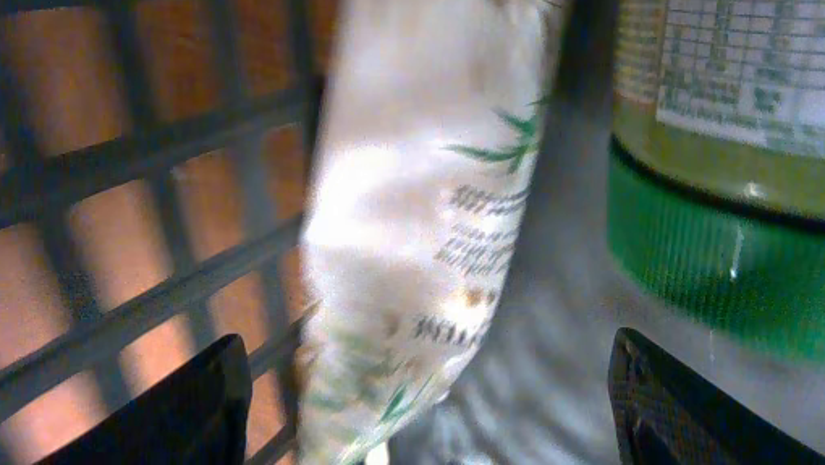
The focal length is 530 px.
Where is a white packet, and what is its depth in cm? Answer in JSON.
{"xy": [432, 157], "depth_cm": 12.9}
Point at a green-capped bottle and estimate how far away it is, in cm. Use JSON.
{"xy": [780, 76], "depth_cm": 6.9}
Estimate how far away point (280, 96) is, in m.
0.140
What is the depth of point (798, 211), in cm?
7.2
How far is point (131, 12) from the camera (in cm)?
10.5
